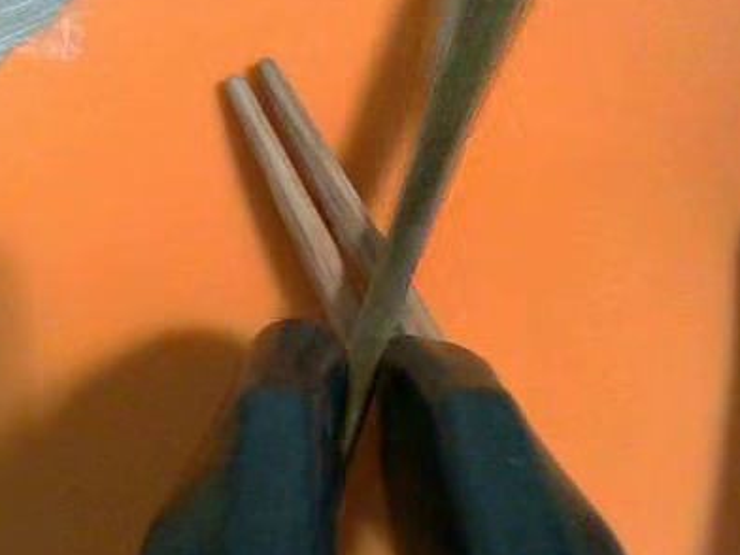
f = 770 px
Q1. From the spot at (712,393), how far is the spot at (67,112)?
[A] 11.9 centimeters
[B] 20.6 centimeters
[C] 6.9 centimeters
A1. A

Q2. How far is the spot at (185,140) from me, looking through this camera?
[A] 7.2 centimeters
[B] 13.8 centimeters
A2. B

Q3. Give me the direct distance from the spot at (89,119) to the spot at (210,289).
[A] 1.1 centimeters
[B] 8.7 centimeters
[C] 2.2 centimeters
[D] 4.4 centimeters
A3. D

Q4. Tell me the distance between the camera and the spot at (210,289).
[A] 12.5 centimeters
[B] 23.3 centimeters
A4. A

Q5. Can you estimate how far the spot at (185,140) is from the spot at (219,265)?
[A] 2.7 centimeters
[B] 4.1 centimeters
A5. A

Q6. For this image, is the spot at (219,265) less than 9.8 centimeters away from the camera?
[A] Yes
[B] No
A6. B

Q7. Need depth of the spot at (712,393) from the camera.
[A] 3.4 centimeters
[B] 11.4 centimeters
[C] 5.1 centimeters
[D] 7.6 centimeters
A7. B

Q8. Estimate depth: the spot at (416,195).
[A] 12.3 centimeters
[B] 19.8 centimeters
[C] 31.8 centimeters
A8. A

